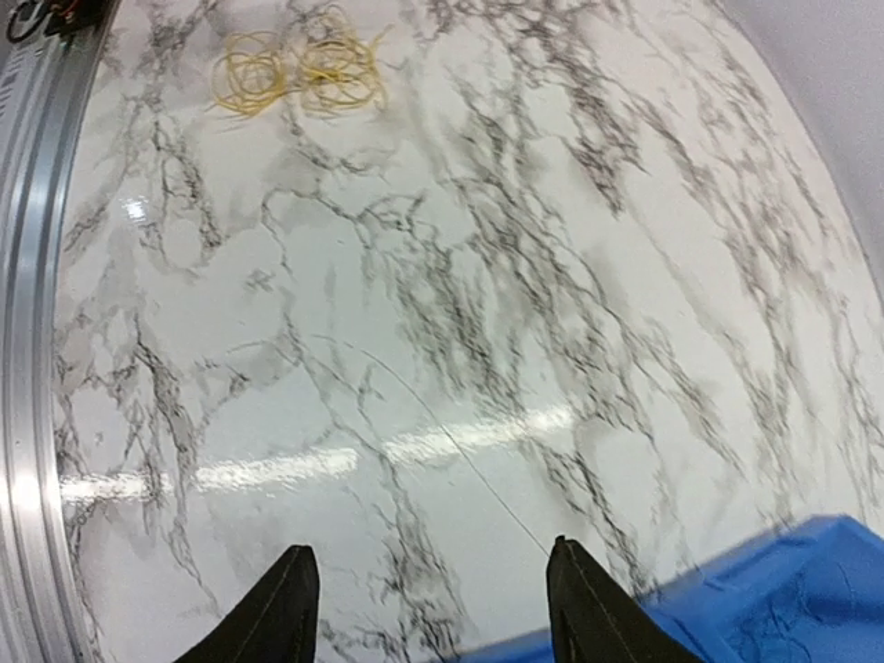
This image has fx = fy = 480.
Relative to my gripper, is the blue bin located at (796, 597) on the left or the right?

right

How far does the hand have to reach forward to get level with the blue bin in inches? Leave out the unit.

2.3

Measure how far the blue bin sits above or below the gripper's centerline in the wrist view. I need it in inches.

down by 7.2

